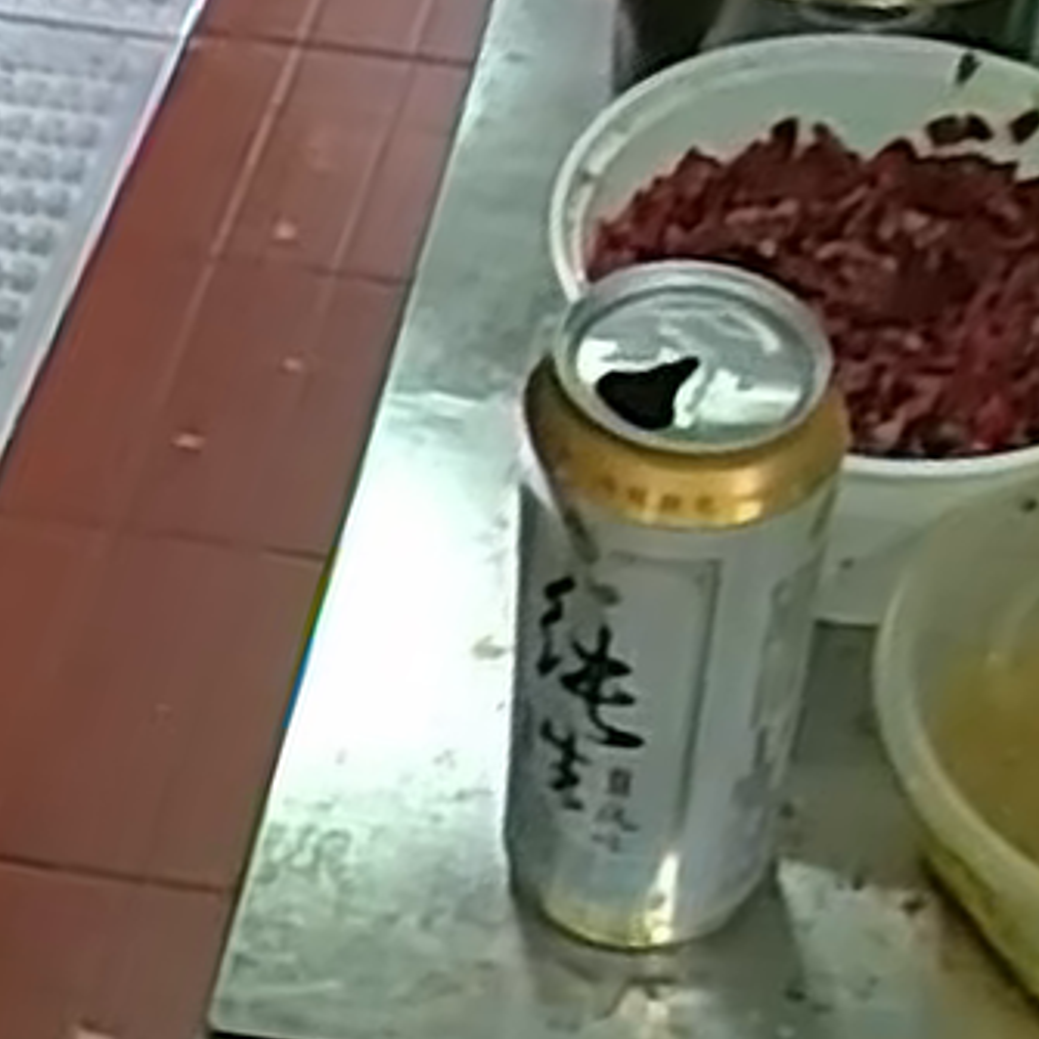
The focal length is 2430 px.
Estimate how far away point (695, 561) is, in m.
0.501
